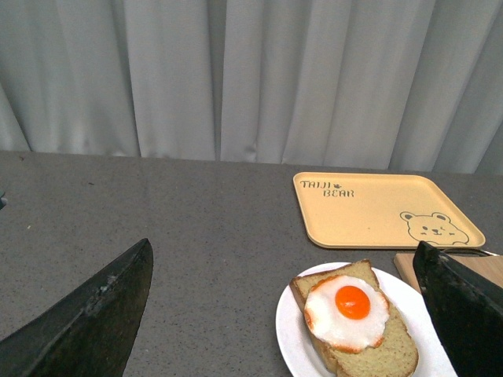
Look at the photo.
The bread near 395,357 lands on which side, left or right, if the image is flipped side-to-side?
Left.
Relative to the bread near 395,357, does the gripper go toward or away from it when sliding slightly right in the camera's view?
Toward.
